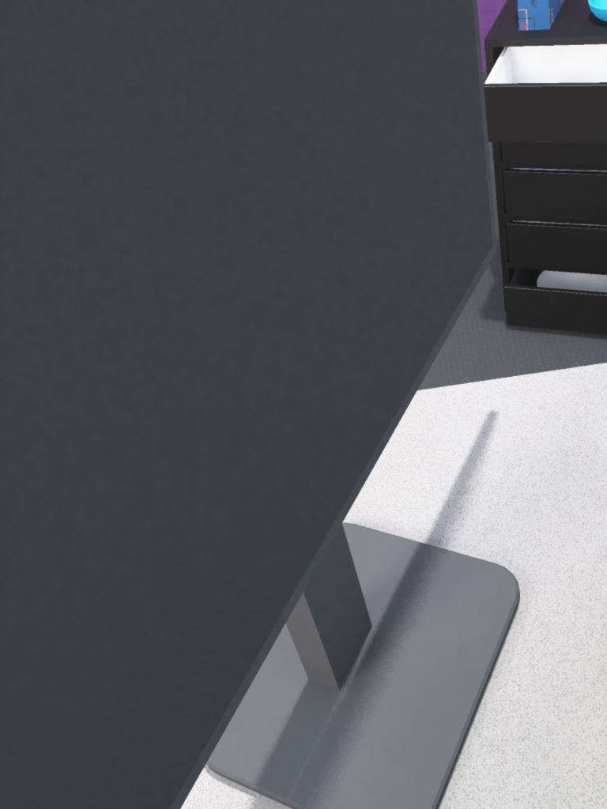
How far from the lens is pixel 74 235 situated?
1.045 feet

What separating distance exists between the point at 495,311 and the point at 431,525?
1.664 metres

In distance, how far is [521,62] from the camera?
1.914 metres

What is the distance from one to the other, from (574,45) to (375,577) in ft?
4.940

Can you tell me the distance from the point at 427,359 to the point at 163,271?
1.025 ft

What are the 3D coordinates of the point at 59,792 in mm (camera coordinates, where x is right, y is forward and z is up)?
(-98, 371, -156)

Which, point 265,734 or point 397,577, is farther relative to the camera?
point 397,577

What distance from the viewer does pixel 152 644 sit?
40.9 cm

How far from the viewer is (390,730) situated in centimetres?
61.4

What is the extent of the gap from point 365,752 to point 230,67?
1.438 feet

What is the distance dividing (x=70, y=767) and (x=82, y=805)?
2.4 cm

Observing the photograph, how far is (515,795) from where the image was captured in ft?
1.893

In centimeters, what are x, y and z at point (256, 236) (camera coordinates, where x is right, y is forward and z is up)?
(-2.1, 41.9, 7.6)

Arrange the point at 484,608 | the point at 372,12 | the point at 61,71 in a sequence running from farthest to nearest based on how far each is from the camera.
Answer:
1. the point at 484,608
2. the point at 372,12
3. the point at 61,71

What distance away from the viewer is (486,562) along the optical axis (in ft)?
2.269

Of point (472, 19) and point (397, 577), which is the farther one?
point (397, 577)

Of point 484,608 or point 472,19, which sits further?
point 484,608

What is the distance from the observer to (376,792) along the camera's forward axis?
58.7 cm

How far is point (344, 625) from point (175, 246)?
0.345 m

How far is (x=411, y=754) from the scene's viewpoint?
59.9 centimetres

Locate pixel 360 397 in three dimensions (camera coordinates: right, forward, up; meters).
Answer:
(0.034, 0.554, 0.004)

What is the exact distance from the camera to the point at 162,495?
39.4 centimetres

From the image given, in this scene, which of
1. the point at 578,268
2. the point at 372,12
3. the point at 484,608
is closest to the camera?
the point at 372,12
